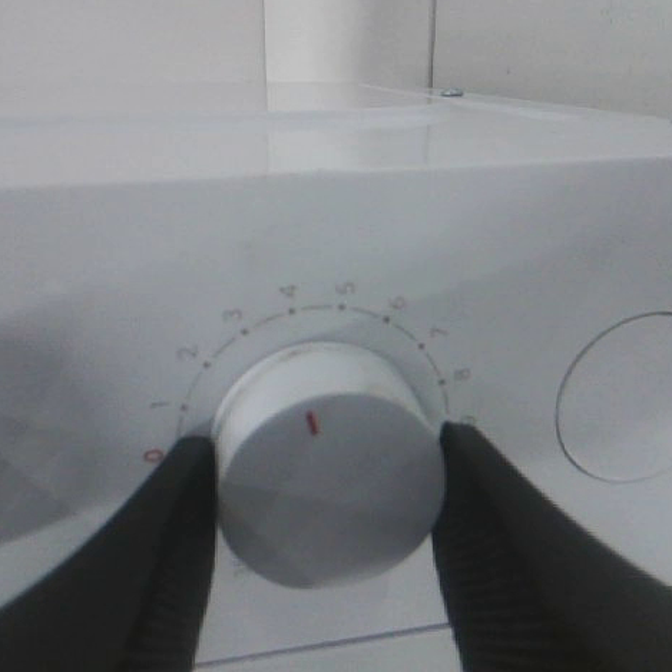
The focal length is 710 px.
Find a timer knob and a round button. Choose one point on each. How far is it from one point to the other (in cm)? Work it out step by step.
Timer knob: at (327, 486), depth ≈ 10.7 cm
Round button: at (642, 397), depth ≈ 13.3 cm
Gap across the image ≈ 5.9 cm
Depth gap = 13.3 − 10.7 = 2.6 cm
Straight-line distance = √(gap across the image² + depth gap²) = √(5.9² + 2.6²) = 6.4 cm
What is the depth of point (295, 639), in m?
0.138
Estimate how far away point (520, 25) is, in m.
0.278
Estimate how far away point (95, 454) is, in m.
0.118
